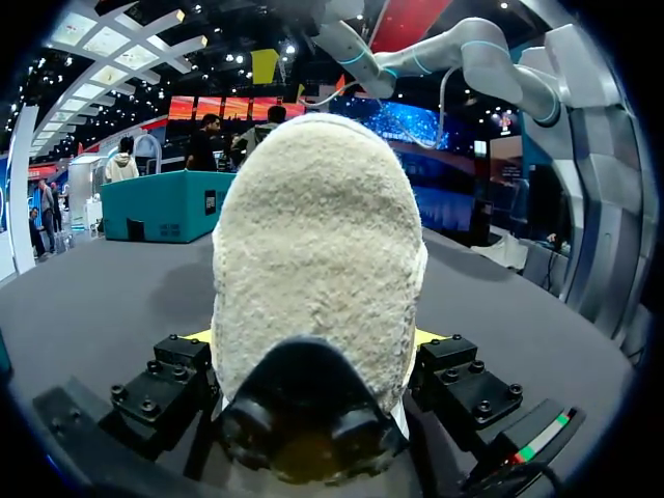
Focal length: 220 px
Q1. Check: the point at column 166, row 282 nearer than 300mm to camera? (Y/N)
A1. Y

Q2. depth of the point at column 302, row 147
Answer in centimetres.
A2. 6.1

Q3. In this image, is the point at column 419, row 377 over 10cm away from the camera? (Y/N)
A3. N

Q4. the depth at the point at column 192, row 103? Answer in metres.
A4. 3.679

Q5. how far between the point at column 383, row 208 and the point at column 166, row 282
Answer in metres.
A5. 0.259

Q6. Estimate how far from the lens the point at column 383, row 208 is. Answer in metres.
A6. 0.062

